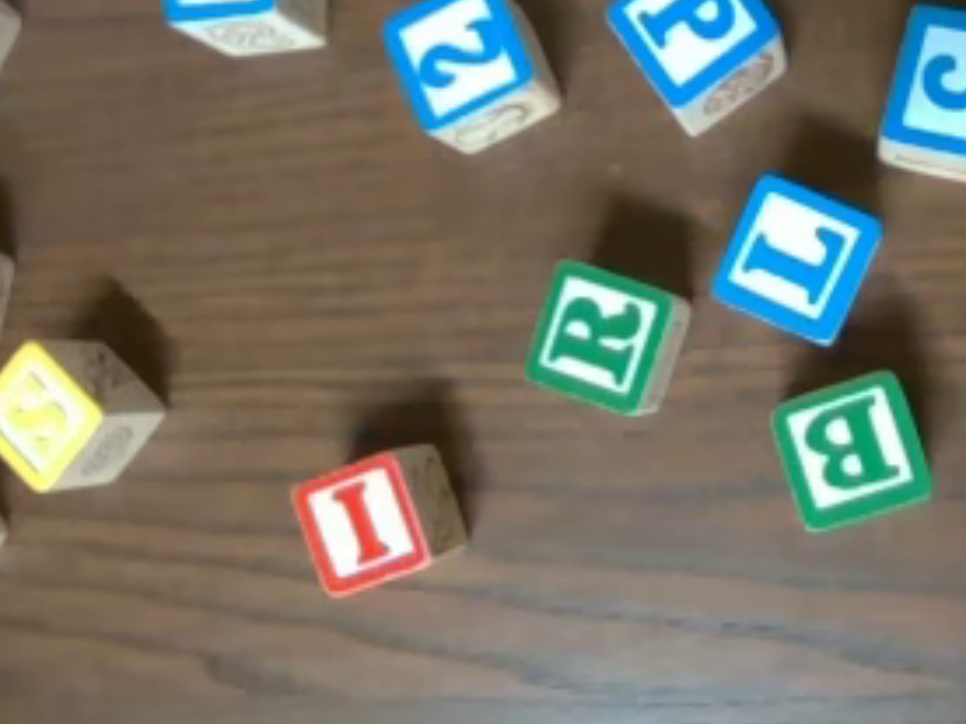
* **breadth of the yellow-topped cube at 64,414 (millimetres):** 40
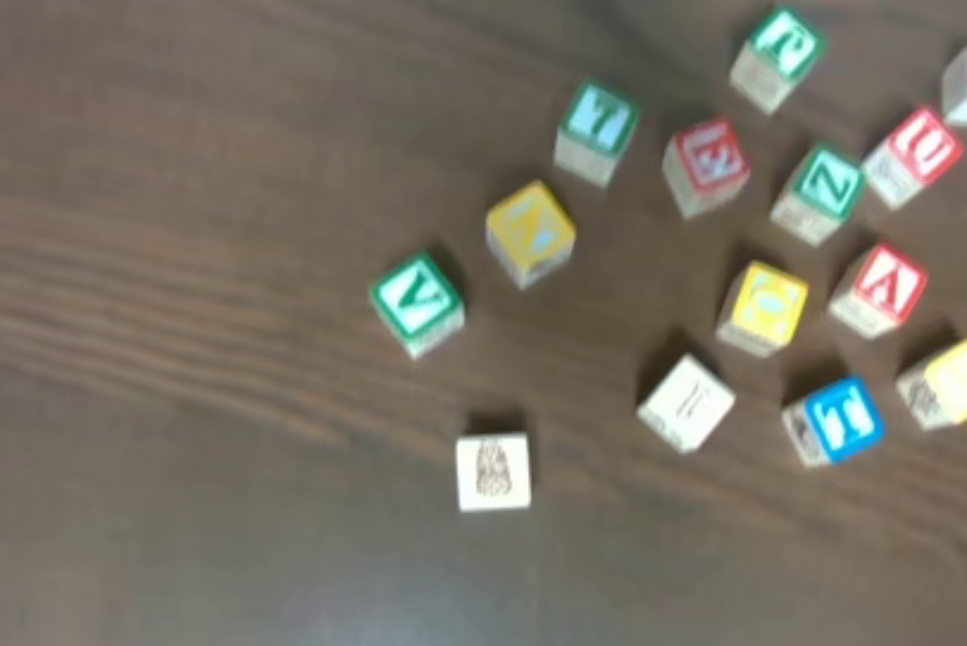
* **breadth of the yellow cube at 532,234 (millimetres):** 36
